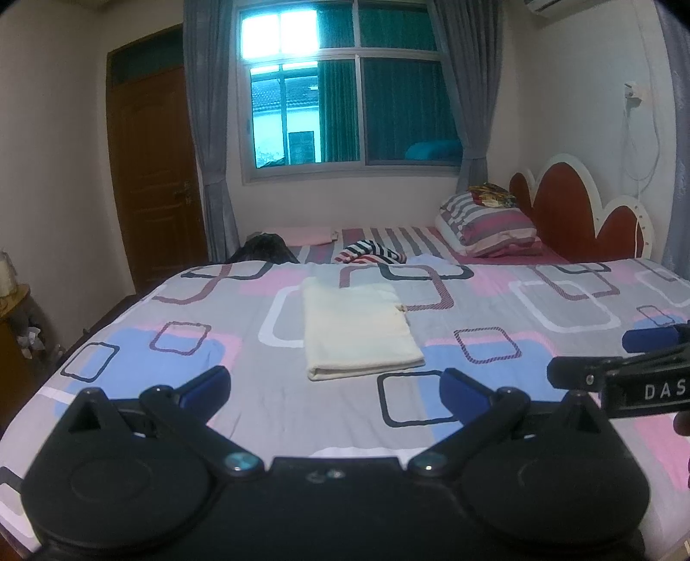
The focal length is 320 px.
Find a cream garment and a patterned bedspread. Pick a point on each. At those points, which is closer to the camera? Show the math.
Cream garment: at (359, 330), depth ≈ 52.7 cm
Patterned bedspread: at (561, 311), depth ≈ 59.1 cm
Depths: 52.7 < 59.1
Answer: cream garment
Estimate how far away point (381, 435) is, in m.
0.349
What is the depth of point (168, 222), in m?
2.200
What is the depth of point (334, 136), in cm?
214.2
